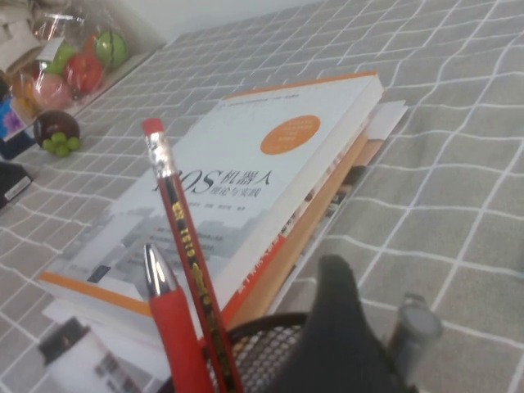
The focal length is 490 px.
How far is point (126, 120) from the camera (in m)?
0.76
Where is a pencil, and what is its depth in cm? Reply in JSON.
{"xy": [166, 173], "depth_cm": 16.3}
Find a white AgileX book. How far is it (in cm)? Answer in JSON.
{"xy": [257, 153], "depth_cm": 38.6}
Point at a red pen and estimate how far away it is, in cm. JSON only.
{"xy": [168, 303], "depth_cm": 15.5}
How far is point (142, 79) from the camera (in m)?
0.91
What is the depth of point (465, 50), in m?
0.45
